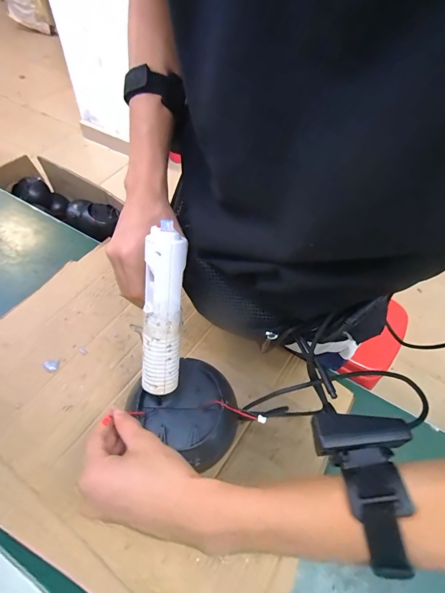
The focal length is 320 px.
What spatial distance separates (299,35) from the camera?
17.3 cm

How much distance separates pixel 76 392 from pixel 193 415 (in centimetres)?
18.6

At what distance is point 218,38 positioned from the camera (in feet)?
0.683

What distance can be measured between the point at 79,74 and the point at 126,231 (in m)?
1.780

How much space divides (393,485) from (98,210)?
997 millimetres

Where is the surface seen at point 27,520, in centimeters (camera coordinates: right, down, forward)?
(-21.3, 24.5, 35.1)

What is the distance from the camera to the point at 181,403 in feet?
1.226

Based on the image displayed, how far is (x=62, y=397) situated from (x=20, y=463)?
86 mm

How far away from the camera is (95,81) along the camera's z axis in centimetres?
165.7

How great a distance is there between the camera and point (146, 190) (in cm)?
34.4

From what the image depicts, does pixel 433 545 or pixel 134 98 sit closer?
pixel 433 545

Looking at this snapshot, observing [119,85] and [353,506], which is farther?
[119,85]

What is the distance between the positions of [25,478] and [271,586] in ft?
0.982

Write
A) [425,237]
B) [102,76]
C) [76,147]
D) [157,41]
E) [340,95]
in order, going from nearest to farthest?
[340,95]
[425,237]
[157,41]
[102,76]
[76,147]

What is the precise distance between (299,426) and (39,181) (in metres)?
1.126

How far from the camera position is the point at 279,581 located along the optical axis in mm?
352

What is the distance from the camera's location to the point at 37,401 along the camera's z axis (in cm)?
43.1

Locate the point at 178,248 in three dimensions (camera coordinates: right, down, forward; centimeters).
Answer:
(-4.0, -4.4, 29.1)

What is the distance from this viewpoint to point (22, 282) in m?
0.562

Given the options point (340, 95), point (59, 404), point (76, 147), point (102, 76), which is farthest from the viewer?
point (76, 147)

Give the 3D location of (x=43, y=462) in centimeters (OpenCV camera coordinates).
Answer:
(-21.3, 19.9, 38.4)

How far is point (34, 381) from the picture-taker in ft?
1.468

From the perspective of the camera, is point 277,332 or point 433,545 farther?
point 277,332
